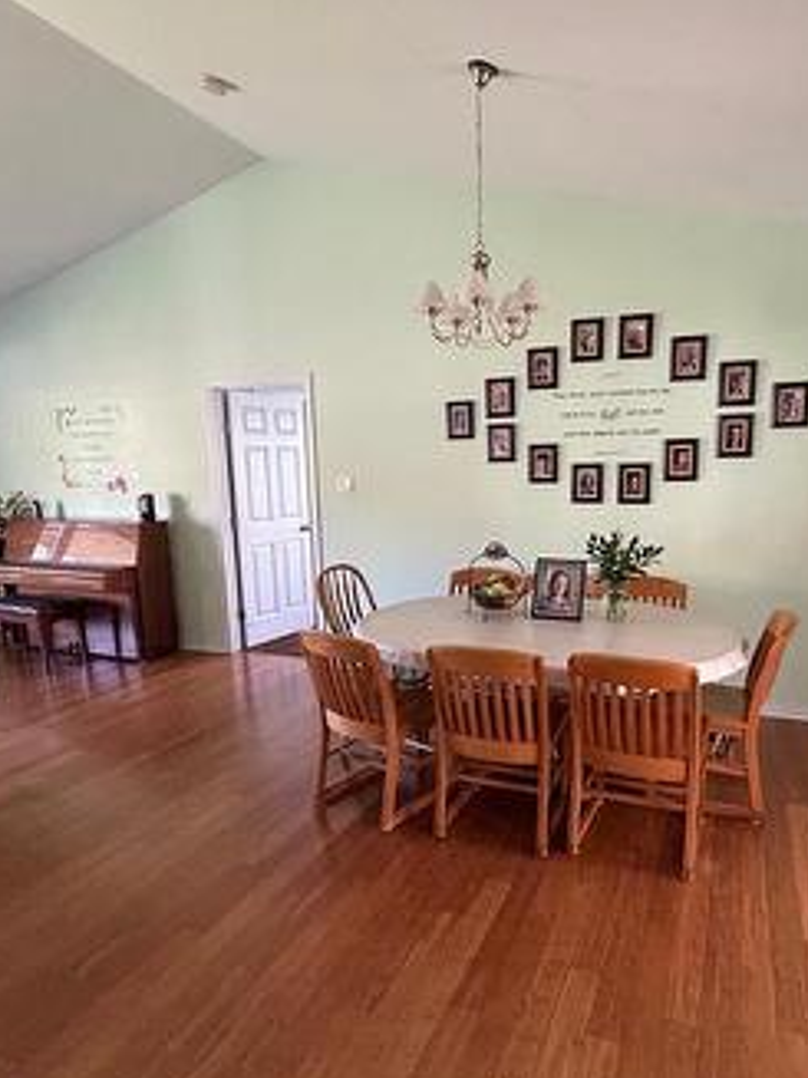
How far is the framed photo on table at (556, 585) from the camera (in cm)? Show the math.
Opposite edges: (559, 557), (559, 621)
True span ~ 28.1 cm
Apparent span = 621 - 557 = 64 px
Focal length ~ 710 px
Distance = focal length * true span / apparent span = 710 * 28.1 / 64 = 311.7 cm
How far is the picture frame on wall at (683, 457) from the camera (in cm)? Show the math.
Opposite edges: (681, 438), (681, 482)
True span ~ 24.8 cm
Apparent span = 482 - 438 = 44 px
Distance = focal length * true span / apparent span = 710 * 24.8 / 44 = 400.2 cm
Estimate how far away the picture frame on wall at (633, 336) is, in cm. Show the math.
Opposite edges: (635, 312), (635, 360)
True span ~ 26.2 cm
Apparent span = 360 - 312 = 48 px
Distance = focal length * true span / apparent span = 710 * 26.2 / 48 = 387.5 cm
